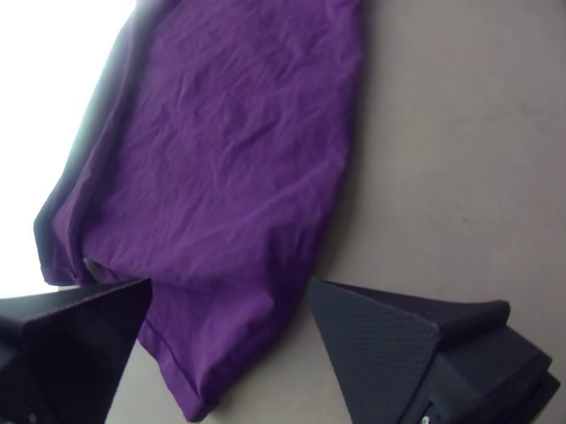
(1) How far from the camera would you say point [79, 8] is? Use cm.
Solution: About 37.1 cm.
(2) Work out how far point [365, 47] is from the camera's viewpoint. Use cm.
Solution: 15.8 cm.
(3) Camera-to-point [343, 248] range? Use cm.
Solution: 14.5 cm, roughly.
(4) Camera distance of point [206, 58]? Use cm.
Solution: Around 23.1 cm.
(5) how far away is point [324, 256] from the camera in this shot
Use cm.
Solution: Approximately 14.8 cm.
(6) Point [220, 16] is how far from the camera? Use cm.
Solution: It's about 23.8 cm away.
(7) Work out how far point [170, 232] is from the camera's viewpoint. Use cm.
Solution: I'd estimate 19.8 cm.
